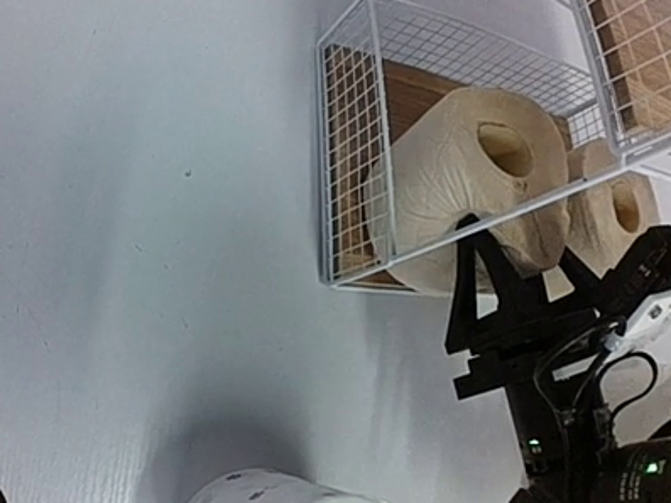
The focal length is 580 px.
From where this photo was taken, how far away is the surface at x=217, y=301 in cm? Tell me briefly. 36.1 cm.
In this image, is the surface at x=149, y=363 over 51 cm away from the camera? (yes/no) No
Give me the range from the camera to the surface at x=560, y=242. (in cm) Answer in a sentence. It's about 34.2 cm away.
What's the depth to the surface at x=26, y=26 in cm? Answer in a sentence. It's about 33.3 cm away.
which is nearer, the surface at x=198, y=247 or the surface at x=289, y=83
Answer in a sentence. It looks like the surface at x=198, y=247 is nearer.
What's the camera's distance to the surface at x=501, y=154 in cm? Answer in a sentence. The camera is 35.5 cm from the surface at x=501, y=154.
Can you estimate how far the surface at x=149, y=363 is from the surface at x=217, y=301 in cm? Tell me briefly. Roughly 6.0 cm in a straight line.
